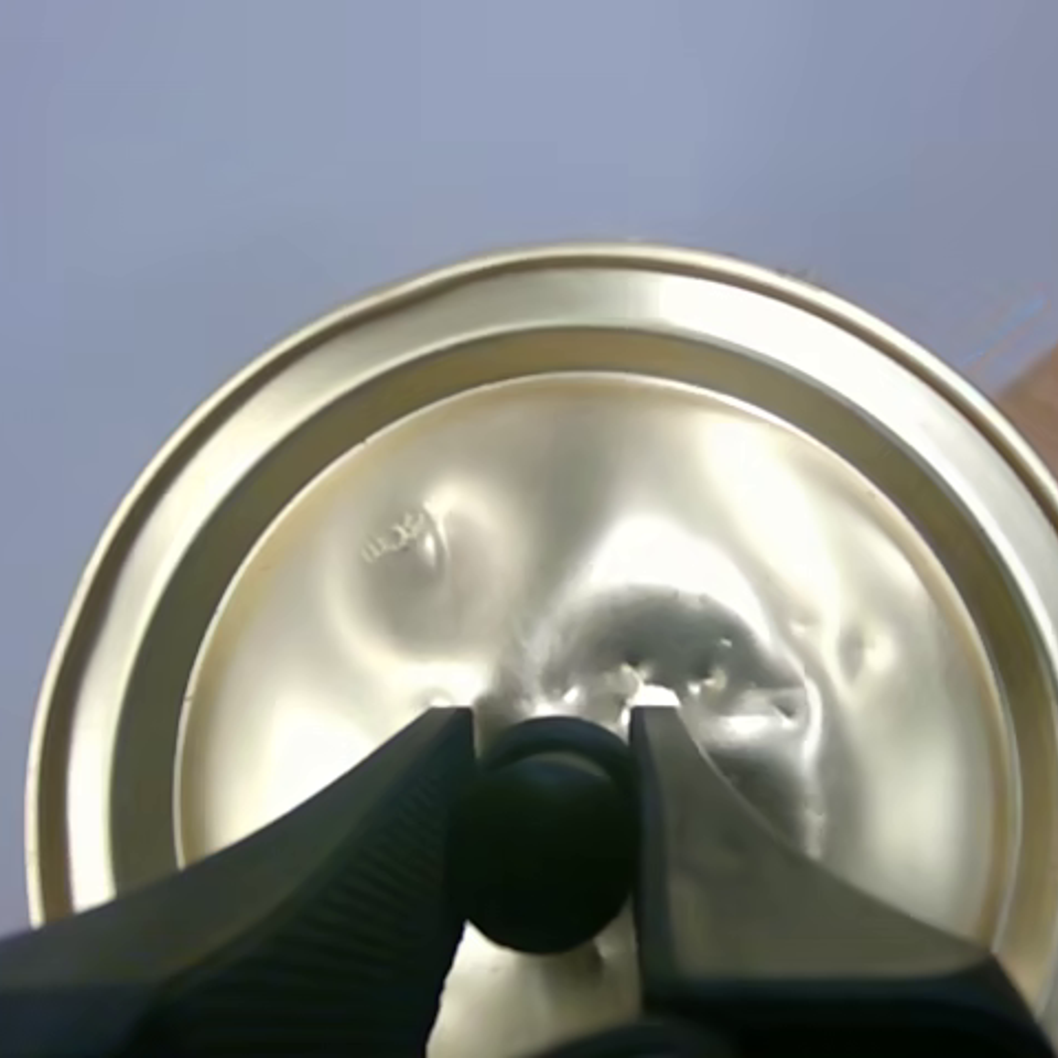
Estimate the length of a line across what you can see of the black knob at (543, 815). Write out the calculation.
Physical size ≈ 3.0 cm
Endpoints: (543, 719), (543, 953)
Size in the image = 953 - 719 = 234 px
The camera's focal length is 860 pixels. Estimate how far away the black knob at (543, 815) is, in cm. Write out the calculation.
Depth = focal length * physical size / size in the image = 860 * 3.0 / 234 = 11.0 cm
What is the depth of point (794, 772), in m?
0.13
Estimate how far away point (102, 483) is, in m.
0.25
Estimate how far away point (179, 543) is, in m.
0.14
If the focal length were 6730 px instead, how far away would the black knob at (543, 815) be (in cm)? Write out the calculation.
Depth = focal length * physical size / size in the image = 6730 * 3.0 / 234 = 86.3 cm
